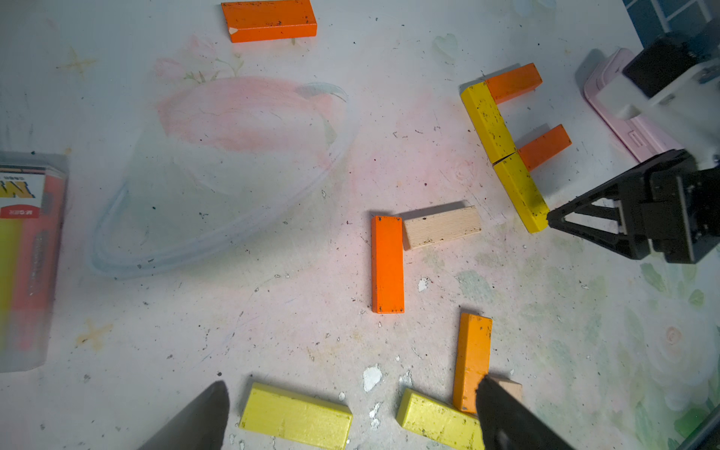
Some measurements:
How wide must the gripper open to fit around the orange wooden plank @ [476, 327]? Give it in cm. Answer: 3.2
